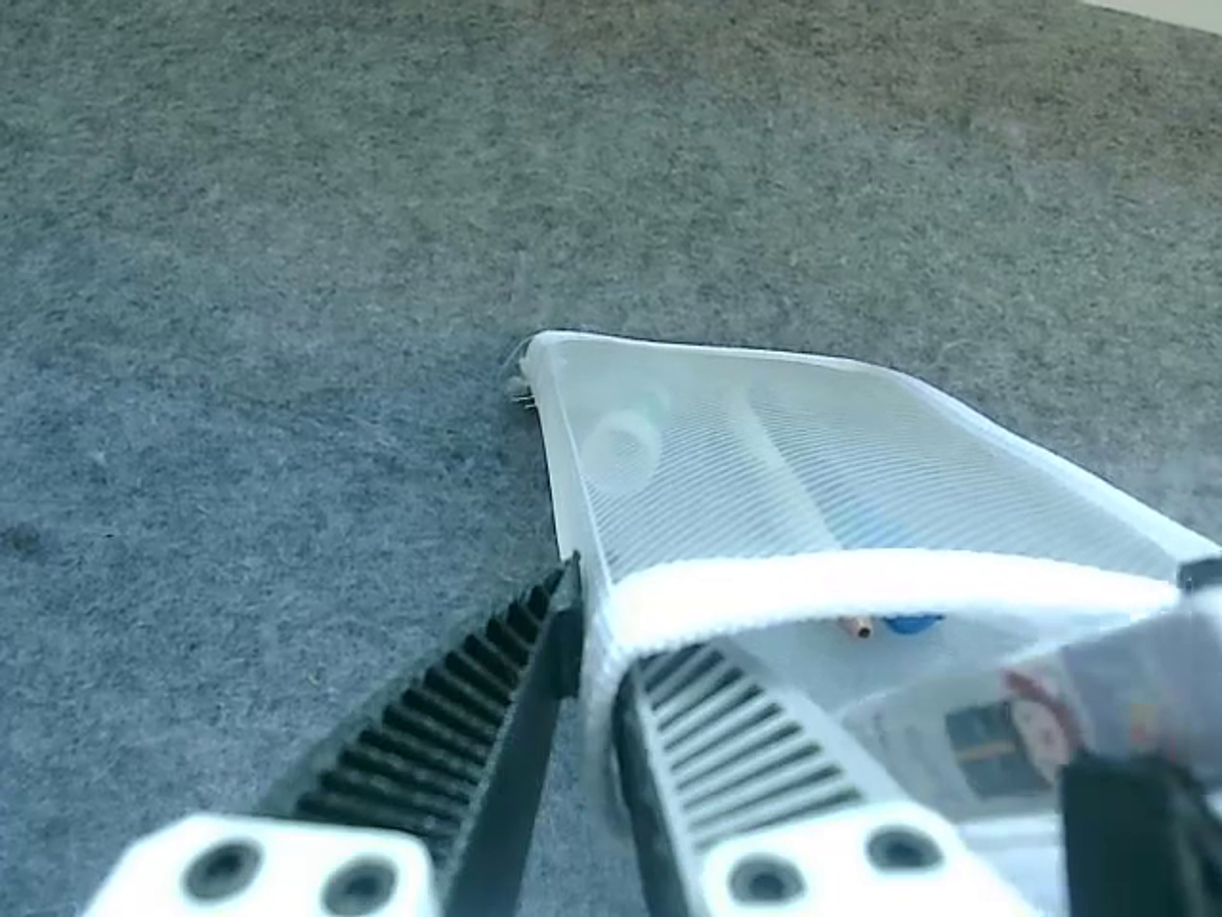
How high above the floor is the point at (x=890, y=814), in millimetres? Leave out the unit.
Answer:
179
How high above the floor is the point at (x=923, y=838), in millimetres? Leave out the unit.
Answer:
181
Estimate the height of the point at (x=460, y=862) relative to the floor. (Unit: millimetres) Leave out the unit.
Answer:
173
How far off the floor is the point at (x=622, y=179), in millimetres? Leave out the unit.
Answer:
0
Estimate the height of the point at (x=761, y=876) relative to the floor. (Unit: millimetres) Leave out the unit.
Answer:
181
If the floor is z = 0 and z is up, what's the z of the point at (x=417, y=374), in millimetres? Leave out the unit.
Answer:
0
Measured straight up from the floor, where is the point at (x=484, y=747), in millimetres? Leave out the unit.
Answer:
158
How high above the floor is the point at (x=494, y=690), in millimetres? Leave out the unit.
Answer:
151
